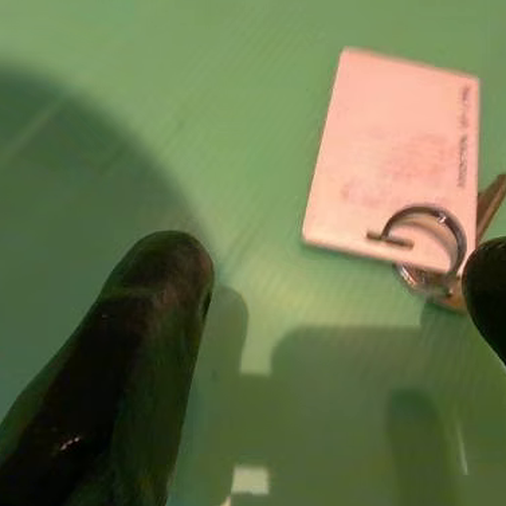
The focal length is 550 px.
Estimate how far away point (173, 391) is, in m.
0.079
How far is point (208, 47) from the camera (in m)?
0.184
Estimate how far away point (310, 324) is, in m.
0.140
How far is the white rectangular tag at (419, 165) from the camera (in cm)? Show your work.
Physical size ≈ 4.9 cm
Endpoints: (321, 144), (477, 178)
Apparent size = √((477 − 321)² + (178 − 144)²) = 160 px
Distance from the camera = focal length × physical size ÷ apparent size = 550 × 4.9 ÷ 160 = 16.8 cm
